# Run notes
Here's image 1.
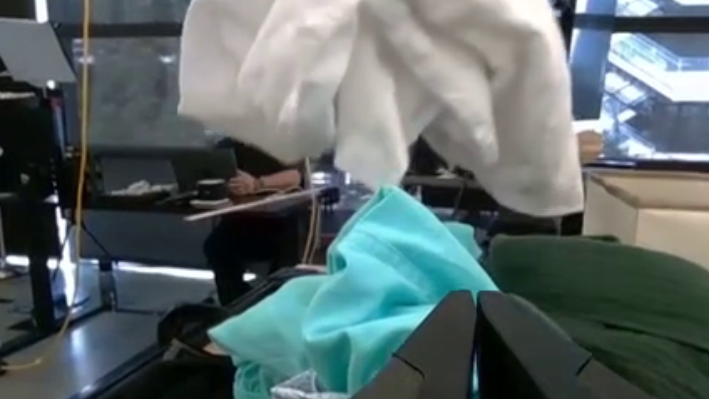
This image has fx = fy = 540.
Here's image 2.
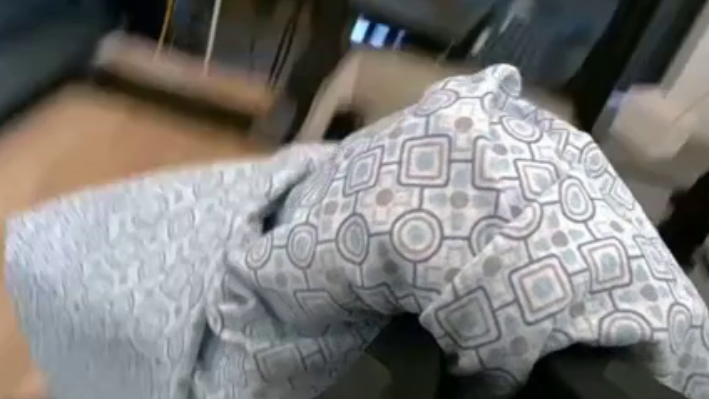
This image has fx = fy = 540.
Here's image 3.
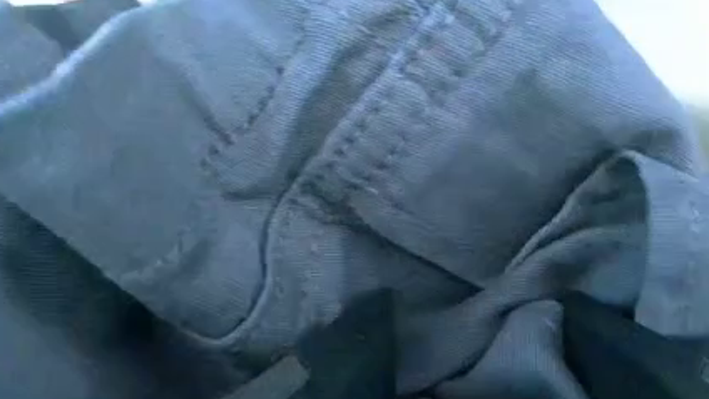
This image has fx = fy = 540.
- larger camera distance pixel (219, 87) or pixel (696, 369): Pixel (219, 87).
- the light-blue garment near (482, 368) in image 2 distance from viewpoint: 8 cm.
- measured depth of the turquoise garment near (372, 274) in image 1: 24 cm.
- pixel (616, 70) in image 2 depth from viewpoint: 67 cm.
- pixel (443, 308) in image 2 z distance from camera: 8 cm.
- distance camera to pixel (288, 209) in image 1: 239 cm.
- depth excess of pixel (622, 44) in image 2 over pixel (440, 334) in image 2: 57 cm.
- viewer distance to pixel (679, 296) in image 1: 25 cm.
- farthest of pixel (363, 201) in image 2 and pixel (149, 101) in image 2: Pixel (149, 101) in image 2.
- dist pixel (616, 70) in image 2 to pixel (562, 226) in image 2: 69 cm.
